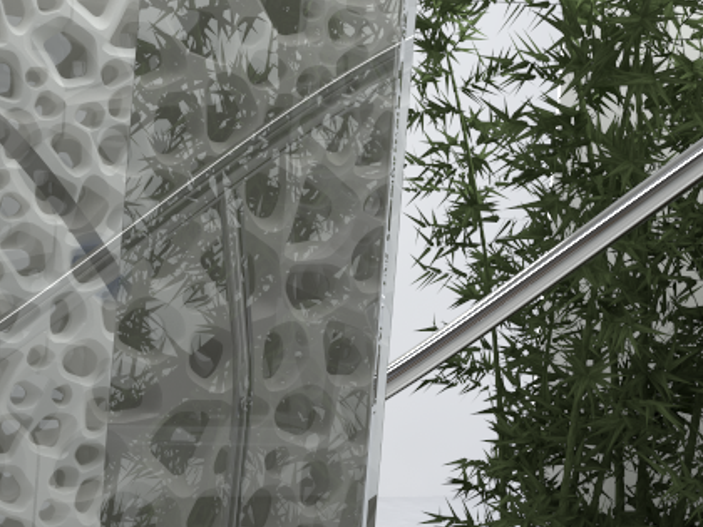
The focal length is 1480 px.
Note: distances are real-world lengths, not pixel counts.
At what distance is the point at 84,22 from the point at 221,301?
1.03ft

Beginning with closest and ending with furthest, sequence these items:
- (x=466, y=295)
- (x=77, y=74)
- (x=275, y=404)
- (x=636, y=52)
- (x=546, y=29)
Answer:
1. (x=77, y=74)
2. (x=275, y=404)
3. (x=636, y=52)
4. (x=466, y=295)
5. (x=546, y=29)

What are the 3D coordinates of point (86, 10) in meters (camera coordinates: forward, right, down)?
(1.48, -0.26, -0.25)

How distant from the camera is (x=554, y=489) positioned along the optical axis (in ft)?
14.3

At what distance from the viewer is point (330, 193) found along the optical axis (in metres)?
1.63

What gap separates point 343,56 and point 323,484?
1.54ft

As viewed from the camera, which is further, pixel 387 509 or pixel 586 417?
pixel 387 509

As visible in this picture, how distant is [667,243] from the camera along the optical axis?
14.0ft

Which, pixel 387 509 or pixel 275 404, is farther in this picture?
pixel 387 509

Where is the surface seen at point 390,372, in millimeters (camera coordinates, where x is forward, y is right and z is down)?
(2925, 78, 215)

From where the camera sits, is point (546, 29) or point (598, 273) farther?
point (546, 29)

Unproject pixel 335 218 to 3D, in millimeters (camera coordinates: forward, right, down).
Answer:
(1630, -17, -49)

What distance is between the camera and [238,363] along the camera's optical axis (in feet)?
5.17

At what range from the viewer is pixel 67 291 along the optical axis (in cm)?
148

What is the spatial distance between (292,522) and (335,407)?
134mm

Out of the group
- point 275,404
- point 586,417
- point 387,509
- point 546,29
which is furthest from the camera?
point 546,29

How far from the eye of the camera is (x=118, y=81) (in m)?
1.50

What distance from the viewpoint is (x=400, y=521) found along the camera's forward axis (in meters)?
8.91

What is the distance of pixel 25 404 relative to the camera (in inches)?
57.6

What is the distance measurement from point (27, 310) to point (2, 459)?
0.15 metres

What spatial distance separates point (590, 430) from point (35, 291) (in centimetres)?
333

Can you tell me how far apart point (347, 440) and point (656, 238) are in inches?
118

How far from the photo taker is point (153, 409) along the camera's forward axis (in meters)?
1.53
